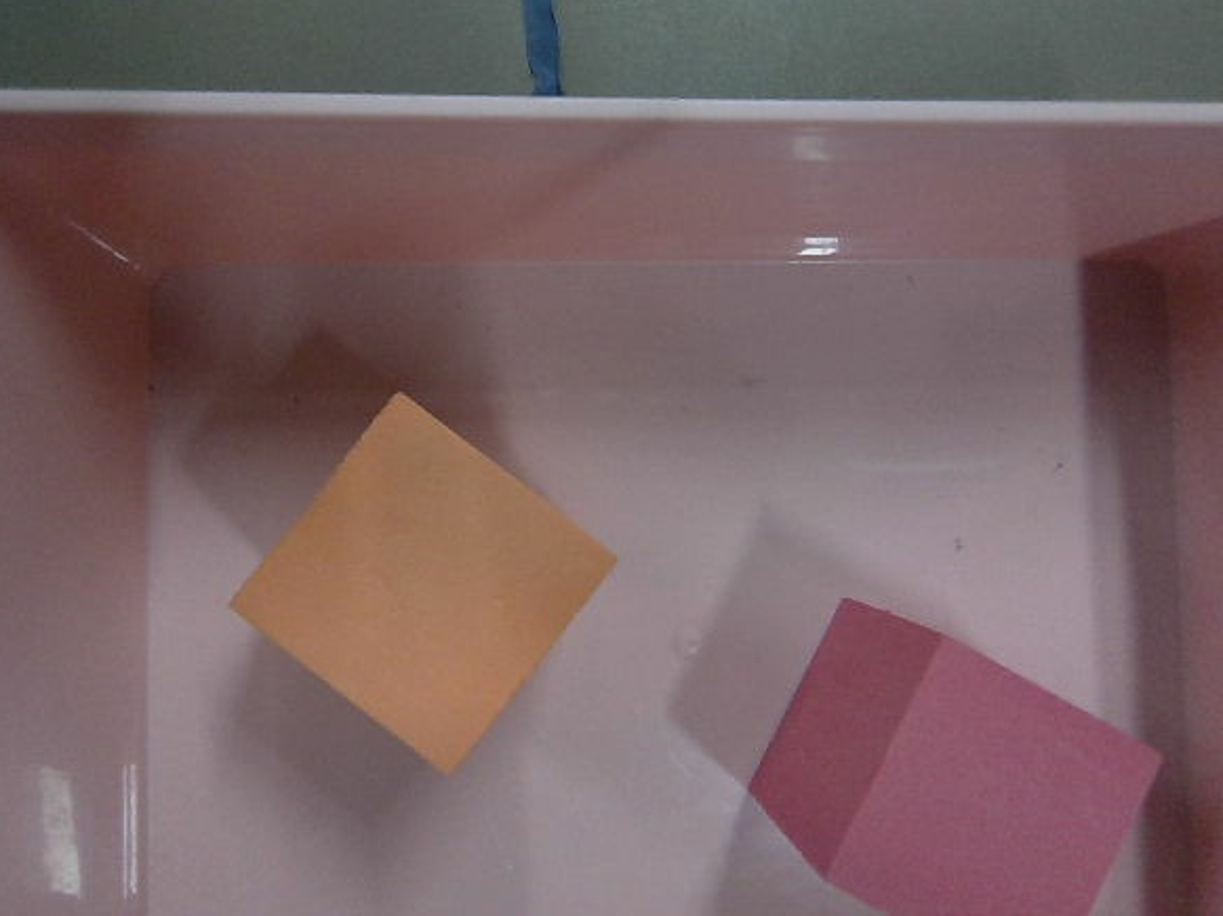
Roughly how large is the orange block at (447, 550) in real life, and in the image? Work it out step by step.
Real size ≈ 6.1 cm
Endpoints: (339, 692), (507, 473)
Size in the image = √((507 - 339)² + (692 - 473)²) = 276 px
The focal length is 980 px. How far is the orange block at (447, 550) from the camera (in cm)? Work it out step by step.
Depth = focal length × real size / size in the image = 980 × 6.1 / 276 = 21.7 cm
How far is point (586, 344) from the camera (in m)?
0.28
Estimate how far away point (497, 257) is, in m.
0.28
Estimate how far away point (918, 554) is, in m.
0.29
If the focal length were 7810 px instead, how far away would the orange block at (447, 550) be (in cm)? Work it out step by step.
Depth = focal length × real size / size in the image = 7810 × 6.1 / 276 = 172.6 cm
